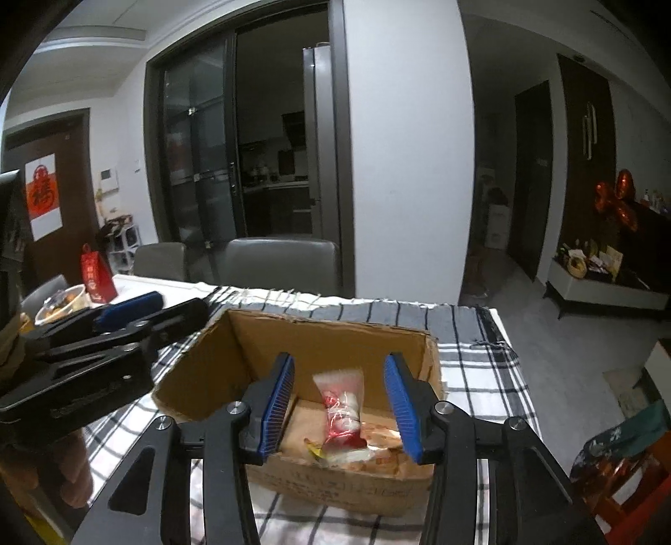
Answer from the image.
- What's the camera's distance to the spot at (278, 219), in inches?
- Somewhere near 134.9 inches.
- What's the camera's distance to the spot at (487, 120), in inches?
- Somewhere near 96.1 inches.
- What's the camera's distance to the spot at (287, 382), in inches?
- Somewhere near 3.9 inches.
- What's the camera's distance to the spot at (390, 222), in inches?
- Somewhere near 48.9 inches.
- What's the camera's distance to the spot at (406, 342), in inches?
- Somewhere near 9.6 inches.
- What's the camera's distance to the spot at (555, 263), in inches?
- Somewhere near 63.6 inches.
